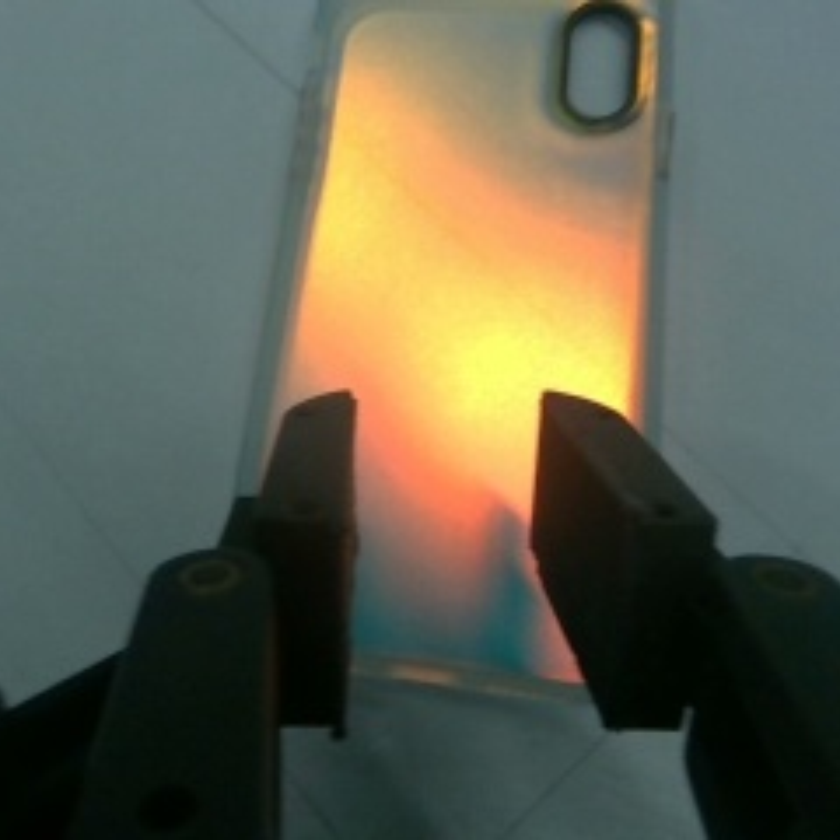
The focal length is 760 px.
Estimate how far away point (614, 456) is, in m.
0.084
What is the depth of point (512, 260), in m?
0.153
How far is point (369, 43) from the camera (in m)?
0.170
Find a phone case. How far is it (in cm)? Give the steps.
Position in the image: (463, 302)
Edge pixels: (269, 326), (646, 348)
Span in pixels = √((646 - 269)² + (348 - 326)²) = 378 px
Physical span ≈ 7.4 cm
Distance = focal length × physical span / span in pixels = 760 × 7.4 / 378 = 14.9 cm
